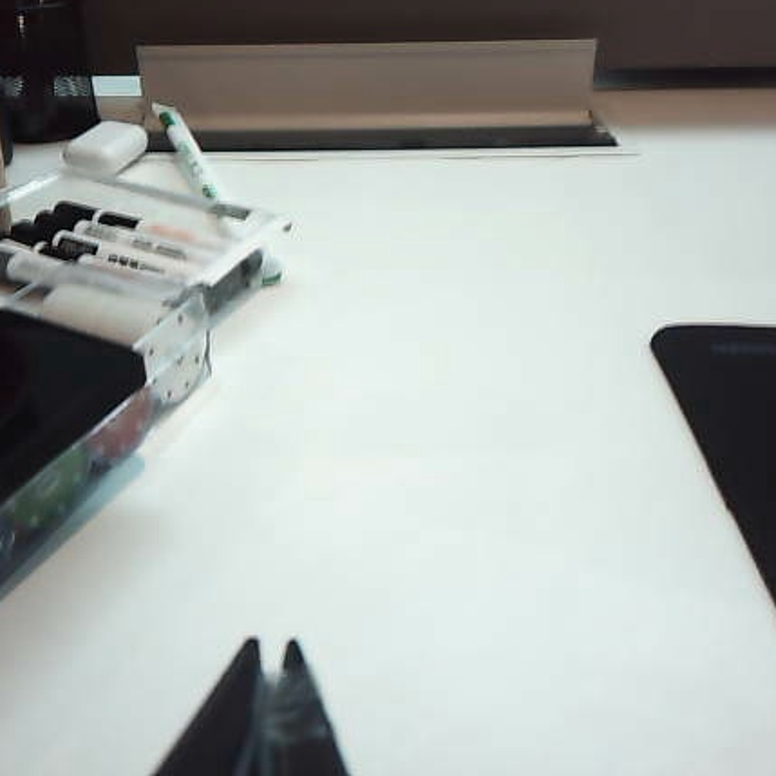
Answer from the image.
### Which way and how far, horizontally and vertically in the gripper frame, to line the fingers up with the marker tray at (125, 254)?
left 112 mm; down 90 mm

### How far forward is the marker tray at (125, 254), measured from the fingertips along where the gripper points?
338 mm

